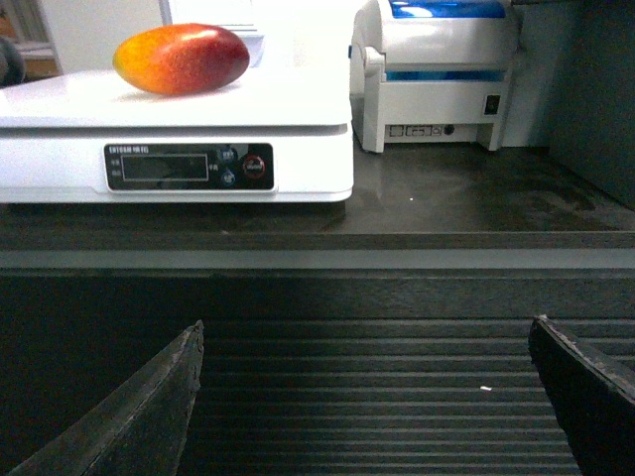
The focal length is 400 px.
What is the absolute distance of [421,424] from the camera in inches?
16.30

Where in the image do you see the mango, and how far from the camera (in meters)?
(182, 59), 0.338 meters

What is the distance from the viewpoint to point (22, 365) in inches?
14.66

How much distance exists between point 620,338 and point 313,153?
1.041 ft

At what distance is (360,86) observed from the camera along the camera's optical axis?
48.1 centimetres

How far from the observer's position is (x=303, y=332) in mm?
359

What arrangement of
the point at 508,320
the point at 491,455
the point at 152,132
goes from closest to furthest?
the point at 152,132 < the point at 508,320 < the point at 491,455

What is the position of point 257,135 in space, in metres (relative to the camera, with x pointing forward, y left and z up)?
(0.305, 0.052, 0.085)

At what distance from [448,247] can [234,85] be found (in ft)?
0.862

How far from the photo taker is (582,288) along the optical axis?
1.106ft

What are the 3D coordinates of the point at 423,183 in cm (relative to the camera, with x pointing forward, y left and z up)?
(41.4, -10.0, 6.5)

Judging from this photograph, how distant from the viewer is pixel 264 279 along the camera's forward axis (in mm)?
334

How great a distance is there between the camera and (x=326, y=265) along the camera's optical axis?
0.331 meters

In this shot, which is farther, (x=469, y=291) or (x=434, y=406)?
(x=434, y=406)

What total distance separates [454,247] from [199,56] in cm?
27.0

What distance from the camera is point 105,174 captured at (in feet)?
1.033

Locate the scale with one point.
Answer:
[297, 110]

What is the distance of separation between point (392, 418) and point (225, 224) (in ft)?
0.845

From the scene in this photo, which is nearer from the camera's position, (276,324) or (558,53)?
(276,324)

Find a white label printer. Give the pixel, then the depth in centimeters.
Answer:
(443,70), 44.7 centimeters
